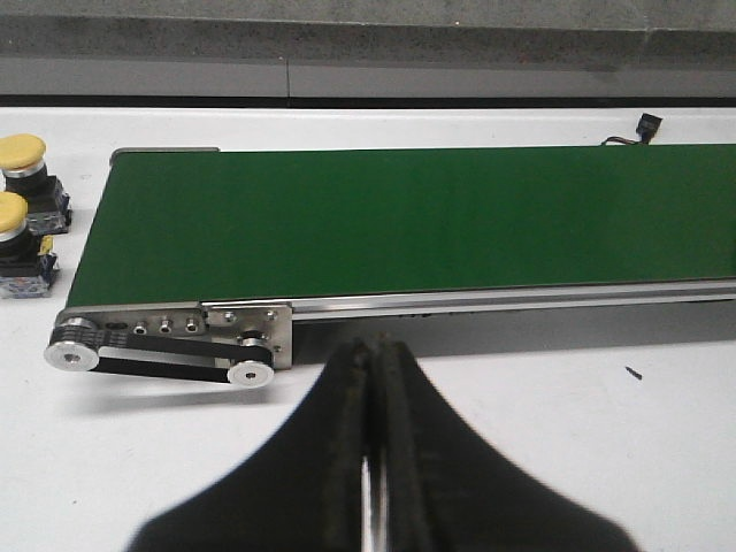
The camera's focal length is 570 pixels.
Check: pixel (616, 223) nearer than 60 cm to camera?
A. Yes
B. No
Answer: A
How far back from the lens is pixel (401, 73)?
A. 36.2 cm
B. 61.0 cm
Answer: B
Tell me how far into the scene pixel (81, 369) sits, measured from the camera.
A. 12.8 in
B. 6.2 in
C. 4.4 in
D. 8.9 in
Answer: A
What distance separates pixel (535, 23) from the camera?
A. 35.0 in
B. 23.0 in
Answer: B
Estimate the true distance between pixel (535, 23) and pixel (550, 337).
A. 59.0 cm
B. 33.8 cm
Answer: B
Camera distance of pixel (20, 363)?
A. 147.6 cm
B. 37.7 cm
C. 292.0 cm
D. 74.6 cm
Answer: B
